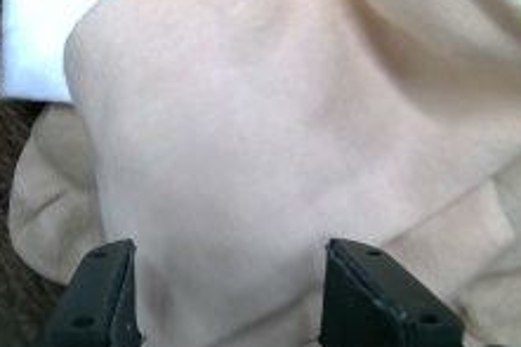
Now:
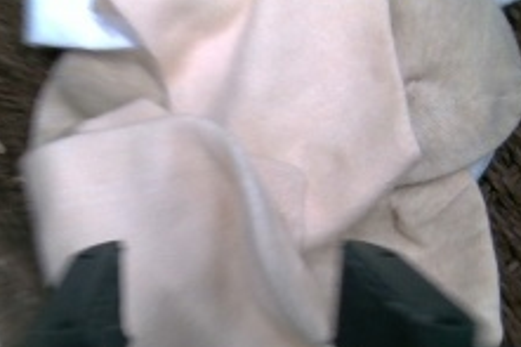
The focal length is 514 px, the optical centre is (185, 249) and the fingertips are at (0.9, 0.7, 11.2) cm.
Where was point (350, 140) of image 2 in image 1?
[423, 225]
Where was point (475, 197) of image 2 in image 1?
out of view
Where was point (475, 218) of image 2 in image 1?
out of view
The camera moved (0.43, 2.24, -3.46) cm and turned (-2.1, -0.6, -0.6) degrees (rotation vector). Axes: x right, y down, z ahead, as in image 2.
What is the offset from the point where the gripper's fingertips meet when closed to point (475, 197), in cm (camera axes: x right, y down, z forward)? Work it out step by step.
Match in image 1: out of view, so can't triangulate
Estimated depth ≈ 15.4 cm
Right of the camera = (x - centre x) × depth / focal length = (475 - 185) × 15.4 / 514 = 8.7 cm
Down from the camera = (y - centre y) × depth / focal length = (197 - 249) × 15.4 / 514 = -1.6 cm
From the fingertips = (right, down, depth) - fingertips = (8.7, -1.6, 15.4) - (0.9, 0.7, 11.2) = (7.8, -2.3, 4.2) cm
Between the fingers? no
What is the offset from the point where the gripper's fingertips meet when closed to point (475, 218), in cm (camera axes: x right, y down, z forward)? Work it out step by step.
Match in image 1: out of view, so can't triangulate
Estimated depth ≈ 15.4 cm
Right of the camera = (x - centre x) × depth / focal length = (475 - 185) × 15.4 / 514 = 8.7 cm
Down from the camera = (y - centre y) × depth / focal length = (218 - 249) × 15.4 / 514 = -0.9 cm
From the fingertips = (right, down, depth) - fingertips = (8.7, -0.9, 15.4) - (0.9, 0.7, 11.2) = (7.8, -1.6, 4.2) cm
Between the fingers? no
